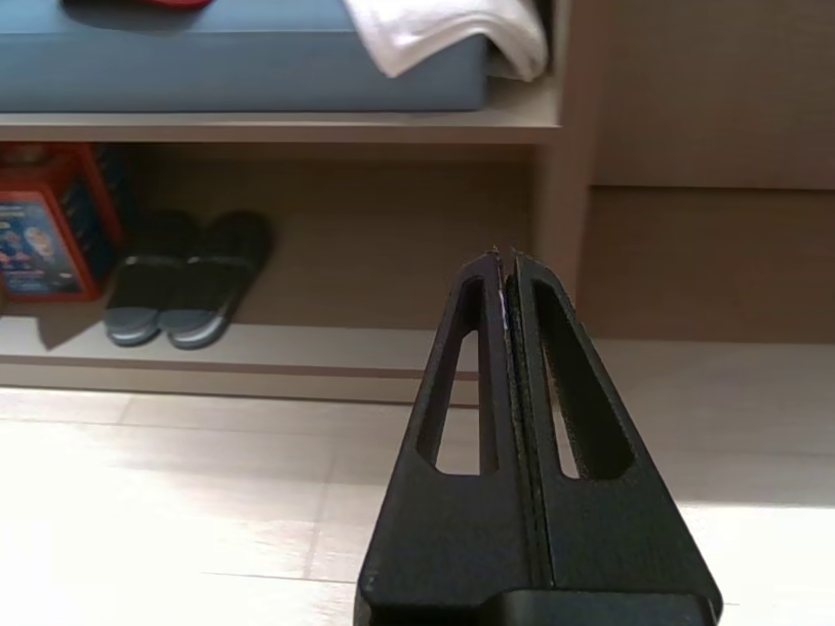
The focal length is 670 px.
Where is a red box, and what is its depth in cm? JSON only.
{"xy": [22, 198], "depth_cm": 87.7}
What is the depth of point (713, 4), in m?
1.031
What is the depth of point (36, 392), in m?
0.970
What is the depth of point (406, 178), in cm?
118.5
